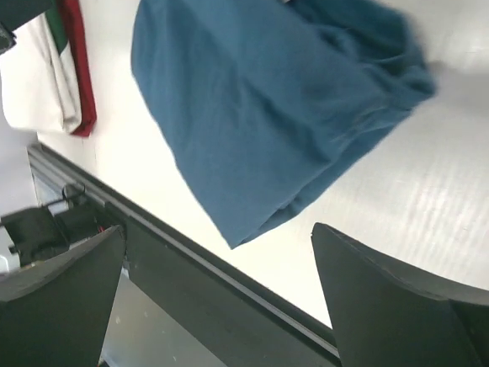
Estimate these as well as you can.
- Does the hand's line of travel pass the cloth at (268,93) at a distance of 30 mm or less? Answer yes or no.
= no
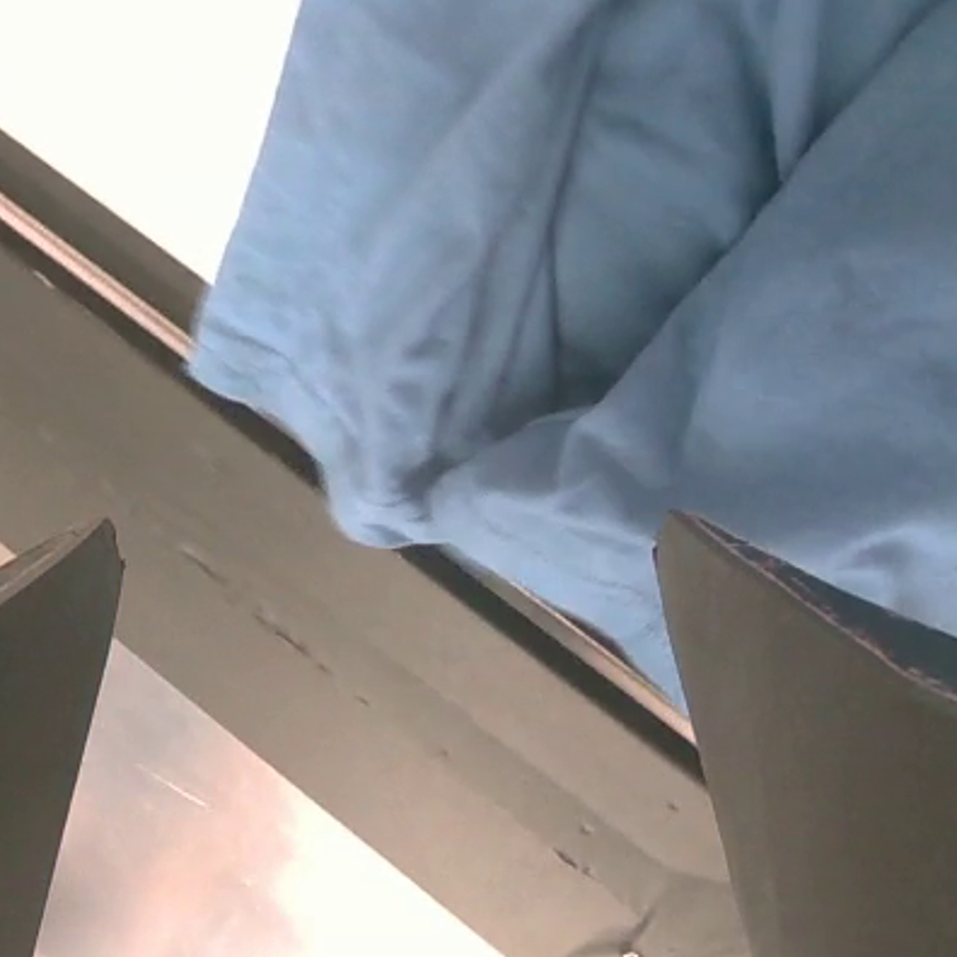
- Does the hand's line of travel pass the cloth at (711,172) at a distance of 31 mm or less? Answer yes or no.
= no
